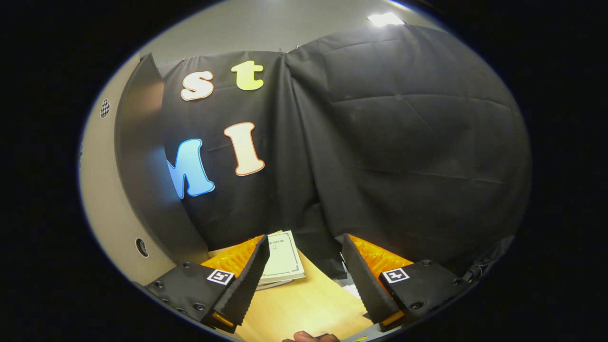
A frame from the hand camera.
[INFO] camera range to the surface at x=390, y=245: 0.606m.
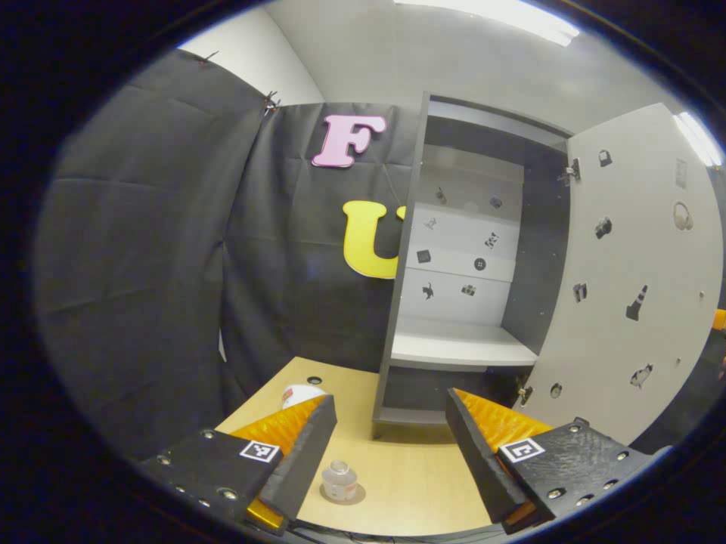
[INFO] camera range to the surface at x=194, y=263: 0.759m.
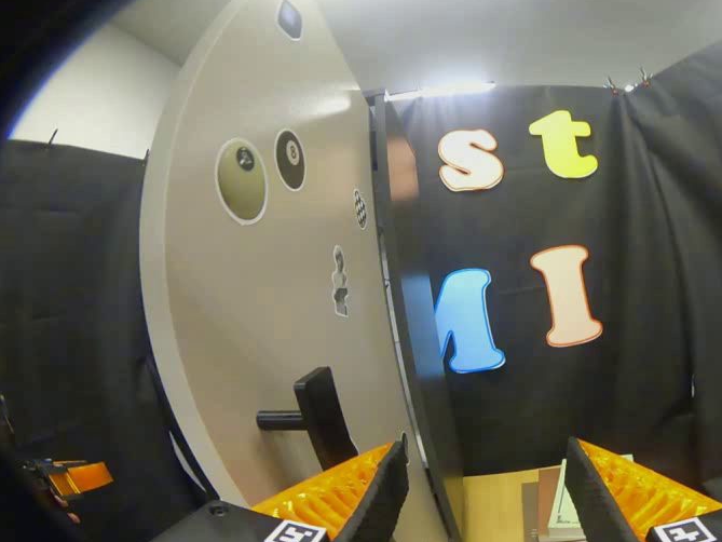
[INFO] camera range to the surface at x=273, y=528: 0.069m.
